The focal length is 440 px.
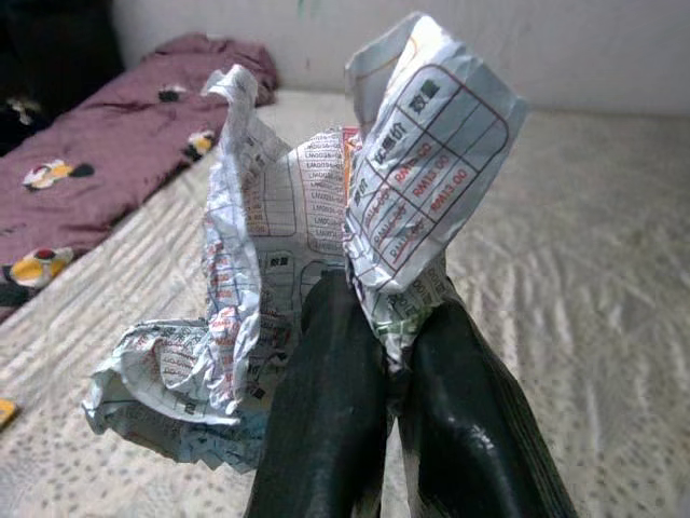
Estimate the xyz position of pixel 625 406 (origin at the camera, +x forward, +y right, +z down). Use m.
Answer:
(0.495, 0.320, 0.170)

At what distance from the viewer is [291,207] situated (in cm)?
10.2

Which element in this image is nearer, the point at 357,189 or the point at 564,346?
the point at 357,189

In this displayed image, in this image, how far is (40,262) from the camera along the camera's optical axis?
0.68 meters

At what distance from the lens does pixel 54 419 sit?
49.5 centimetres

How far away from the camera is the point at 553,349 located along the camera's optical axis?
0.56m

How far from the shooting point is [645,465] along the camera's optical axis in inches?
17.45

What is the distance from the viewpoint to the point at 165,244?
2.447 feet

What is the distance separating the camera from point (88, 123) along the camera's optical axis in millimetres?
1069

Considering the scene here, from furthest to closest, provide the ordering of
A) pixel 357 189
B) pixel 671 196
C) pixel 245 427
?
pixel 671 196 > pixel 245 427 > pixel 357 189

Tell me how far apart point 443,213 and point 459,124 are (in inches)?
0.47

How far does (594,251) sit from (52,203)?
3.149 ft

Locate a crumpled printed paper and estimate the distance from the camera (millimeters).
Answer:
(314,216), 101 millimeters

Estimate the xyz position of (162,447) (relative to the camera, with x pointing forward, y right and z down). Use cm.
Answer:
(10.4, -4.3, 4.5)

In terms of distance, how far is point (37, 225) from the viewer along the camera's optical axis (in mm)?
758

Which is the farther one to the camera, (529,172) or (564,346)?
(529,172)

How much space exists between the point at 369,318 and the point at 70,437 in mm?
542

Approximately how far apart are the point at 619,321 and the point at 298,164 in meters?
0.64
